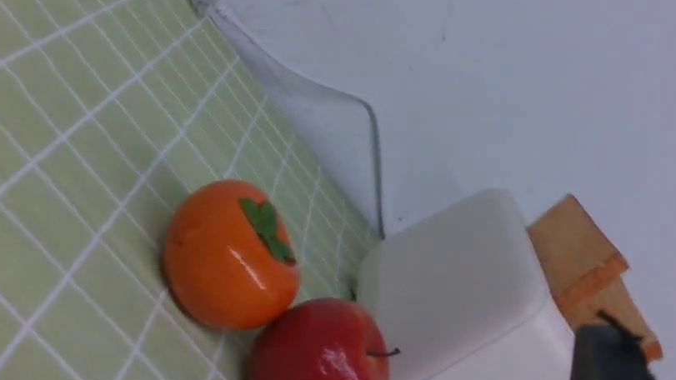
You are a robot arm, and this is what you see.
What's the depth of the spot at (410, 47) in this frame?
77.1 cm

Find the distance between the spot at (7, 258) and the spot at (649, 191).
69.9 cm

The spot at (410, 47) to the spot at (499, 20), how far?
9.4 cm

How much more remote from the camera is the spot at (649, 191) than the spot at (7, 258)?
50.6 cm

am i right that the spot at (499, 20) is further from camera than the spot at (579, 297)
yes

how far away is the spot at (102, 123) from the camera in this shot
44.3 cm

